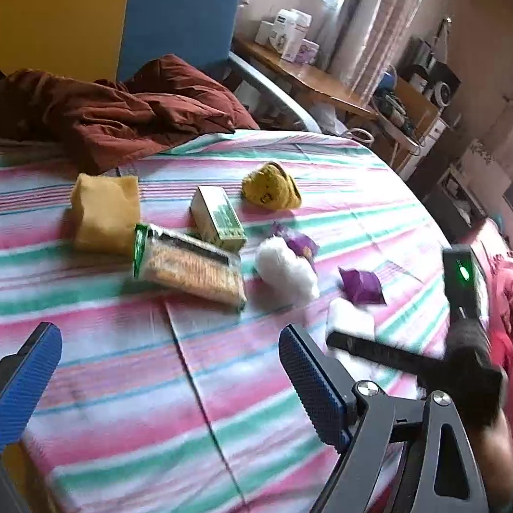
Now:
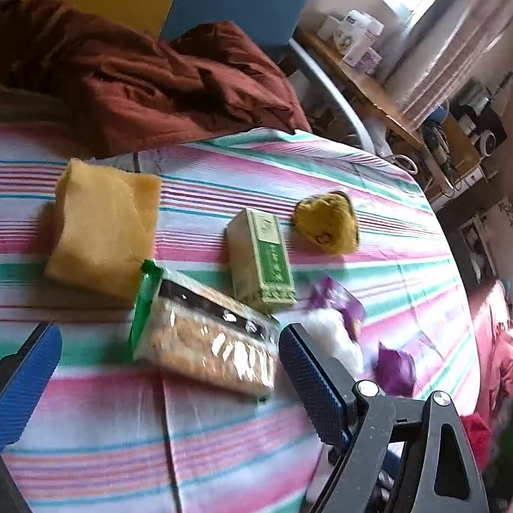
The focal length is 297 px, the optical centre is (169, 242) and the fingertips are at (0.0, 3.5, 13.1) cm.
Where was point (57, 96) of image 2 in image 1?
[58, 141]
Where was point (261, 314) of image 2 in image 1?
[223, 250]
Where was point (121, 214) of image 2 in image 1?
[117, 201]
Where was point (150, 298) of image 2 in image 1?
[144, 242]
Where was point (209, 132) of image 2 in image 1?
[166, 145]
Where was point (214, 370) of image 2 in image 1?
[195, 281]
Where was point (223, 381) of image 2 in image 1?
[203, 289]
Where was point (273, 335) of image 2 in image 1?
[235, 261]
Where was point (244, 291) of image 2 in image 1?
[209, 238]
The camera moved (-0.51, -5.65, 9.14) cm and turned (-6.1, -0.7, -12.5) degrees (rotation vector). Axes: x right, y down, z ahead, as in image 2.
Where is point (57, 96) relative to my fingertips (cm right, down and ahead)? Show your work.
Match in image 1: (58, 141)
Lens distortion: too large to triangulate
Estimated depth: about 20.9 cm
Right of the camera: about -9.1 cm
Down from the camera: about -11.9 cm
From the fingertips = (right, down, depth) - fingertips = (-9.1, -11.9, 20.9) - (0.0, 3.5, 13.1) = (-9.1, -15.4, 7.8) cm
Would closing now pinch that exact spot? no
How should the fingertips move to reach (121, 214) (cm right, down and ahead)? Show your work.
Match in image 1: (117, 201)
Lens distortion: small
With the camera's turn undone = (117, 201) rotated by (6.1, 0.7, 12.5) degrees = (133, 158)
Shift in y = 158 - 214 = -56 px
Pixels from centre = 158 - 242 = -84 px
Depth = (focal length * move down - pixels from centre * move ahead) / shift = (297 * (-5.65) - (-84) * 9.14) / (-56) = (-1678.05 - (-767.76)) / (-56) = -910.29 / (-56) = 16.3 cm
Right of the camera = (x - centre x) * depth / focal length = (121 - 169) * 16.3 / 297 = -2.6 cm
Down from the camera = (y - centre y) * depth / focal length = (214 - 242) * 16.3 / 297 = -1.5 cm
From the fingertips = (right, down, depth) - fingertips = (-2.6, -1.5, 16.3) - (0.0, 3.5, 13.1) = (-2.6, -5.0, 3.2) cm
Would closing now pinch that exact spot? no
